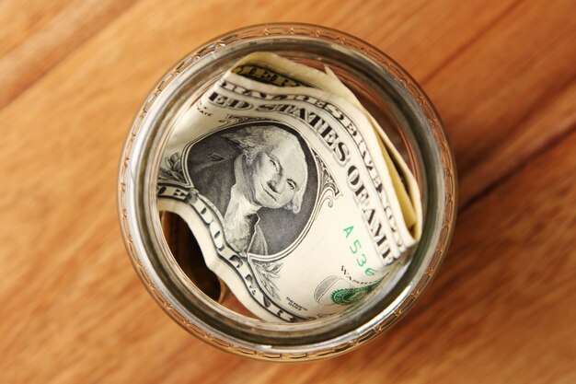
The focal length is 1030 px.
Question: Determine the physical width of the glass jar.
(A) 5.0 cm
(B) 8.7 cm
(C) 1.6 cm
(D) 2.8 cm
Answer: B

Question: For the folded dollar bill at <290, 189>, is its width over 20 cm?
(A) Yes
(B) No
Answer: B

